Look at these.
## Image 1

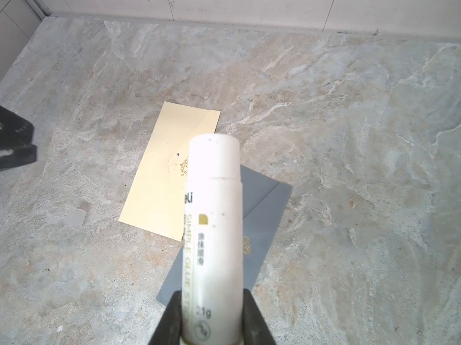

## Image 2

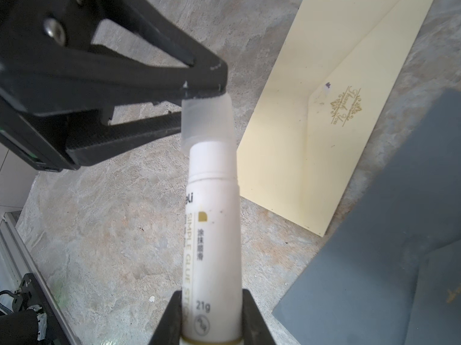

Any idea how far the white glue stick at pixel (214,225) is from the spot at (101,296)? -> About 30.2 cm
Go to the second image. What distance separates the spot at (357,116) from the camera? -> About 20.0 cm
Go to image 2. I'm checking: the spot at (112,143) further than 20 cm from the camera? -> No
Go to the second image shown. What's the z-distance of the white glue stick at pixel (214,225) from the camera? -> About 7.4 cm
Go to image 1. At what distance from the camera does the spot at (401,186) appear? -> About 31.3 cm
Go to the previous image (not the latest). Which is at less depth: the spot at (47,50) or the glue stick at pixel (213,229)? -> The glue stick at pixel (213,229)
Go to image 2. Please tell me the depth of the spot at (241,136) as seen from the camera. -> About 24.2 cm
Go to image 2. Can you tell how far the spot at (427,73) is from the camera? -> About 19.3 cm
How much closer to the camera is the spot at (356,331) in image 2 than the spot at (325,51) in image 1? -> 25.1 cm
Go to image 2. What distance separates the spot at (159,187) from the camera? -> About 27.0 cm
